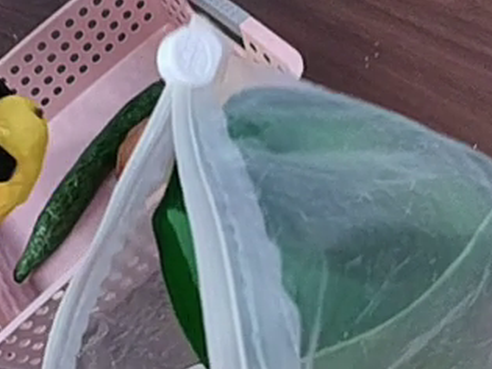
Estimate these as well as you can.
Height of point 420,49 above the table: 0.0 cm.
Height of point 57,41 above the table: 6.3 cm.
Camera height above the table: 33.3 cm.
